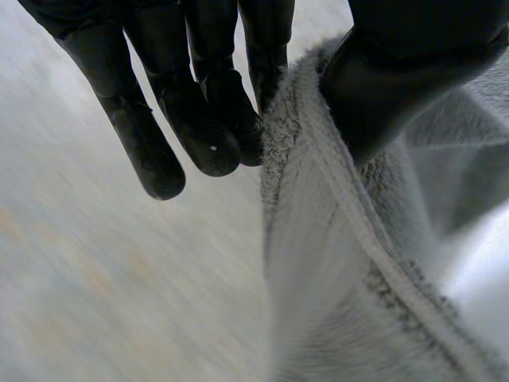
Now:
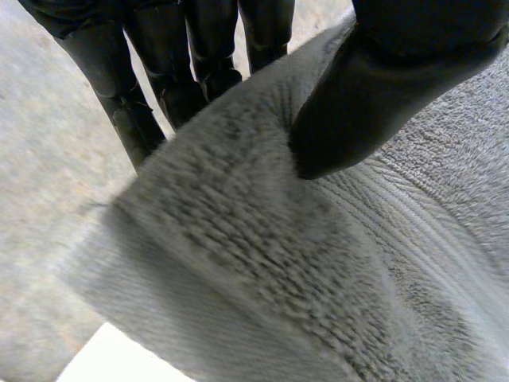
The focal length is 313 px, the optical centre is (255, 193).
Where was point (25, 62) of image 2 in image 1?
[180, 242]
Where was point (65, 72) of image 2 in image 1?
[213, 248]
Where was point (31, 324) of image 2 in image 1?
out of view
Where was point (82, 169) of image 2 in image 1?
[220, 359]
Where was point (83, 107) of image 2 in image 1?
[227, 284]
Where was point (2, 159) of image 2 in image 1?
[144, 350]
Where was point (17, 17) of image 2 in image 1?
[178, 200]
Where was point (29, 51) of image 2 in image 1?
[184, 230]
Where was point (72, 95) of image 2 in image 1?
[218, 272]
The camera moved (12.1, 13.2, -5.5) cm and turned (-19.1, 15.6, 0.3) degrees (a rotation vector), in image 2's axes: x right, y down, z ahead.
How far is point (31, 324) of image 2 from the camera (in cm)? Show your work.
Same point in image 1: out of view, so can't triangulate
Depth by eye ≈ 51.5 cm
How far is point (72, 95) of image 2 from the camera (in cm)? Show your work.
Same point in image 1: (218, 272)
Lens distortion: small
Without the rotation = (218, 272) rotated by (19.1, -15.6, -0.3) degrees = (128, 168)
Parallax in y = 168 − 95 = 73 px
Pixels from centre = 168 − 193 = -25 px
Depth = (focal length × move down − pixels from centre × move ahead) / parallax = (313 × 13.2 − (-25) × (-5.5)) / 73 = (4131.6 − 137.5) / 73 = 3994.1 / 73 = 54.7 cm
